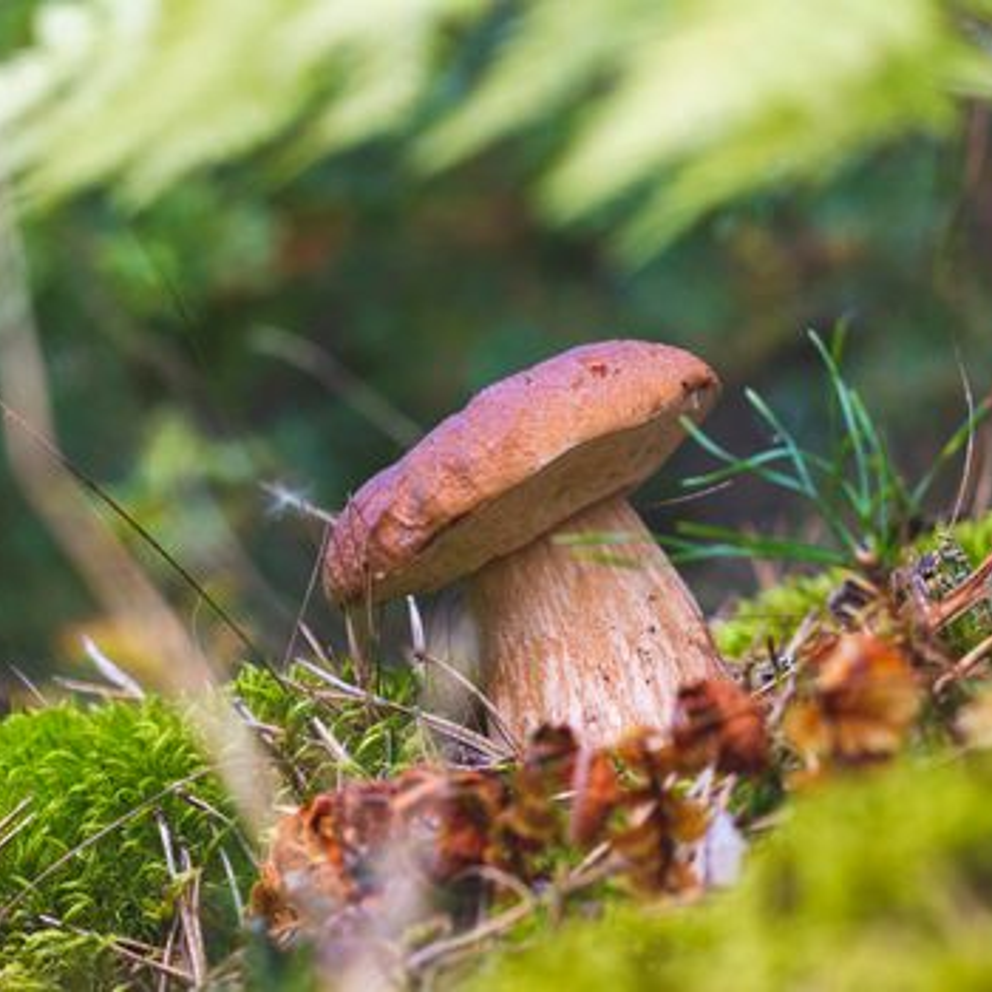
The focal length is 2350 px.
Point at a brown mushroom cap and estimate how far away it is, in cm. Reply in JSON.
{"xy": [517, 466], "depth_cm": 52.9}
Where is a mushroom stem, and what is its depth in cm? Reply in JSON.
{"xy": [588, 630], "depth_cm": 57.0}
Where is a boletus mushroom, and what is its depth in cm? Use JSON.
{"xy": [522, 522], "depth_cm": 56.3}
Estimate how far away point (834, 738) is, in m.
0.41
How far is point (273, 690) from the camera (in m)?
0.56
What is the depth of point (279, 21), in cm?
40.6
